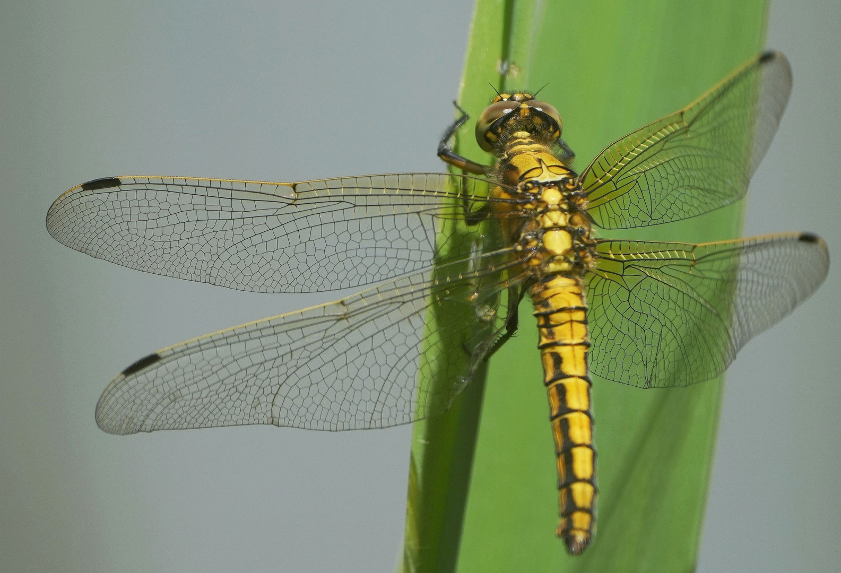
Input: how far away is the dragonfly at (458, 275) from the camera in this shot
(1) 4 centimetres
(2) 7 centimetres
(3) 14 centimetres
Output: 2
Input: Looking at this picture, how long is the dragonfly at (458, 275)?
(1) 13 centimetres
(2) 7 centimetres
Output: 2
